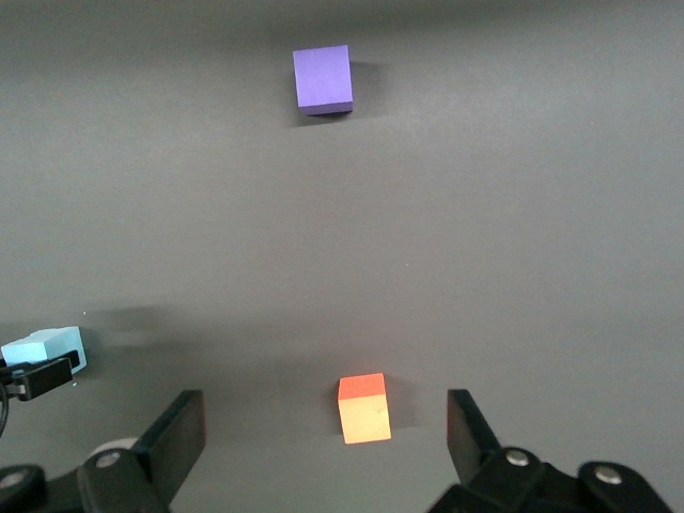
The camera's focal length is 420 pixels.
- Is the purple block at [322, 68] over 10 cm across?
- no
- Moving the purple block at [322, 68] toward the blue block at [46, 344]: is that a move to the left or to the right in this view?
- left
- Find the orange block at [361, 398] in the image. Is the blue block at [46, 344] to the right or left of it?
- left
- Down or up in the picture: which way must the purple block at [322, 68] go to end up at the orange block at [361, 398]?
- down
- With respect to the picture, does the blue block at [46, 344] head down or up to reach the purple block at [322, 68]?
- up
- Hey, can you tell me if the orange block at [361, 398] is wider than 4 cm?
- yes
